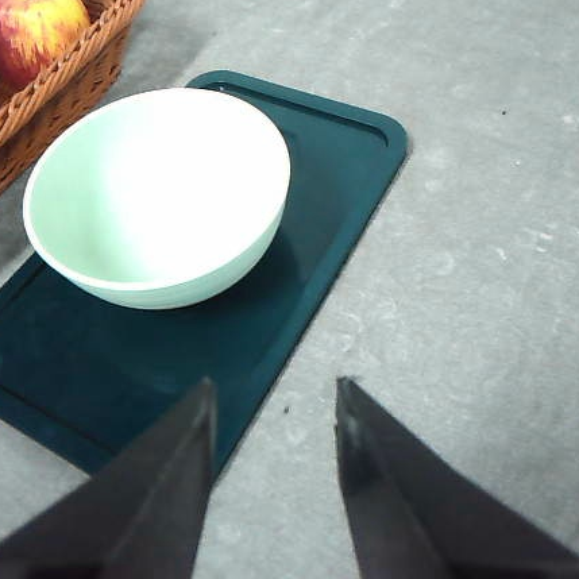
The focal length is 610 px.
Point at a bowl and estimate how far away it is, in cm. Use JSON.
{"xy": [155, 200], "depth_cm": 35.8}
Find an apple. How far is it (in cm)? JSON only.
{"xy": [35, 18], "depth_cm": 37.9}
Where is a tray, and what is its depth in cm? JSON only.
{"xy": [74, 369], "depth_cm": 31.5}
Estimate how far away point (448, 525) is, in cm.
7.3
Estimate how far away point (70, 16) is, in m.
0.392
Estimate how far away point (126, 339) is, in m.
0.323
